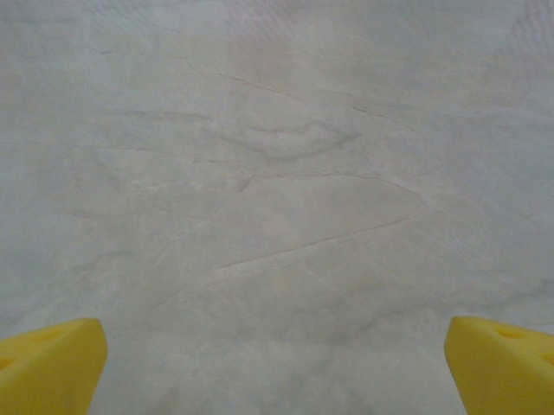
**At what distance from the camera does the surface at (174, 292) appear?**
About 153mm.

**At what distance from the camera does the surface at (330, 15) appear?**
About 321mm.

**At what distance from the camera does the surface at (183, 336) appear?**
About 142mm.

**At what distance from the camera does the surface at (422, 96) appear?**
About 249mm.

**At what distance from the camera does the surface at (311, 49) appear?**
About 282mm.

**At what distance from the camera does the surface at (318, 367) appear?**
About 137mm.

